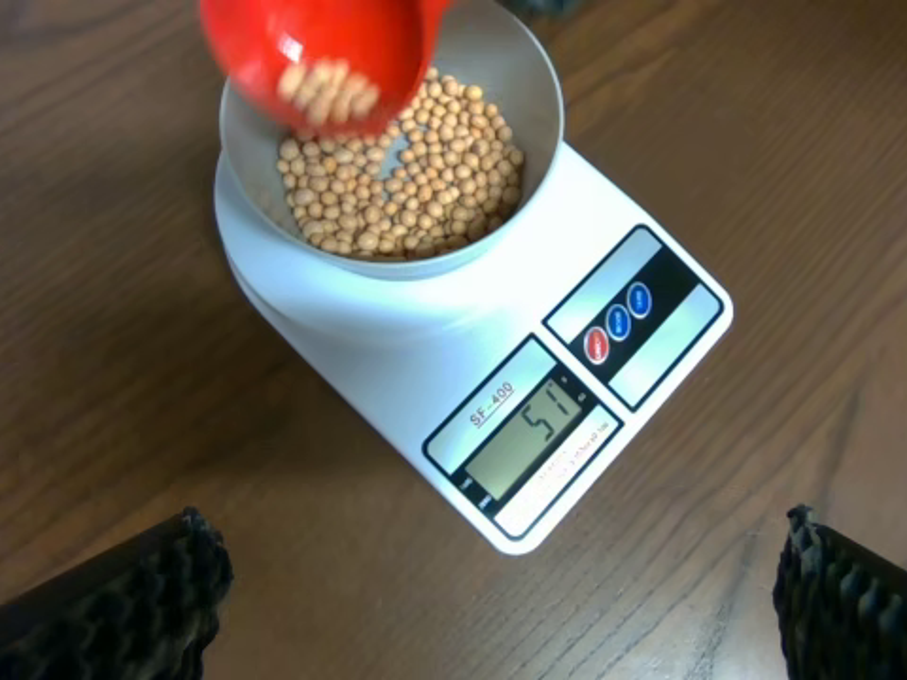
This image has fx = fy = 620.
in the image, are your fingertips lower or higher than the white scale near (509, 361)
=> lower
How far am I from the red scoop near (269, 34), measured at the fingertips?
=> 6.6 inches
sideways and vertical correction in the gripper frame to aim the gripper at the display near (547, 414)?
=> right by 0.6 inches, down by 2.7 inches
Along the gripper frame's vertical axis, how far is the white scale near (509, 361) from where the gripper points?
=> down by 1.9 inches
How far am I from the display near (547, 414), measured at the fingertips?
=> 6.4 inches
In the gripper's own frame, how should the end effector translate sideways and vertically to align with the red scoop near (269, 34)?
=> left by 2.8 inches, up by 2.9 inches
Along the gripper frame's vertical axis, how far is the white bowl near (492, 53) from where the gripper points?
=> up by 2.7 inches
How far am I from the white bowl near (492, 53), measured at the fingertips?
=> 8.2 inches
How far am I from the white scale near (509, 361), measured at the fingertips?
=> 6.5 inches
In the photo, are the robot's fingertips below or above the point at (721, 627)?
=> above
